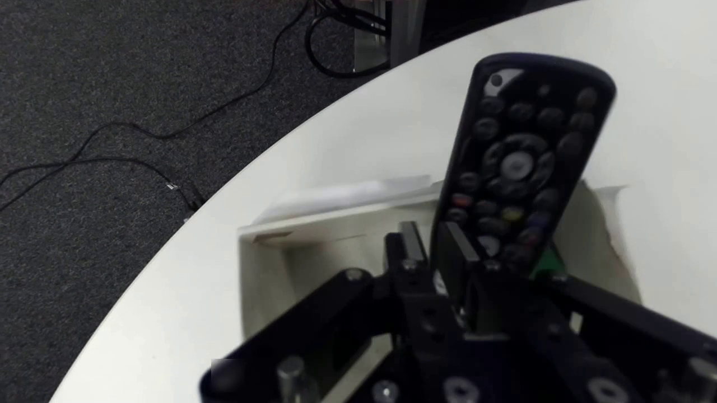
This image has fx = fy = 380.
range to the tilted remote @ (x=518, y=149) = 6.0 inches
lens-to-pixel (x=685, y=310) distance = 10.3 inches
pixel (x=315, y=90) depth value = 44.0 inches
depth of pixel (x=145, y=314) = 11.4 inches
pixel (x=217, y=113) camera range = 44.6 inches
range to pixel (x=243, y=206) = 11.8 inches
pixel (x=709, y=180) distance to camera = 10.8 inches
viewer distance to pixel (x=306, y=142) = 12.0 inches
